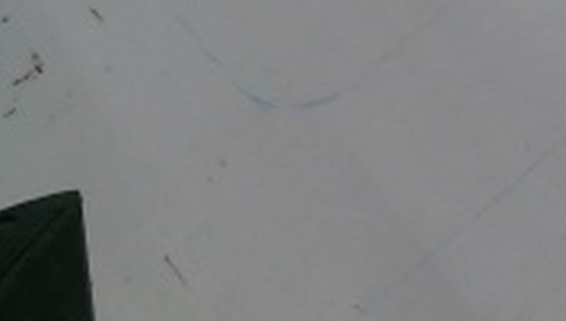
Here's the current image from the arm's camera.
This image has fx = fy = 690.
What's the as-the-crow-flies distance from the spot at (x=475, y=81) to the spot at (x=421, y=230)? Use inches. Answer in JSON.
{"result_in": 2.6}
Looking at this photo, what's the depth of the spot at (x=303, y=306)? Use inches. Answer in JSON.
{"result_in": 10.4}
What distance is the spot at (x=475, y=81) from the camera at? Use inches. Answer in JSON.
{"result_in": 10.9}
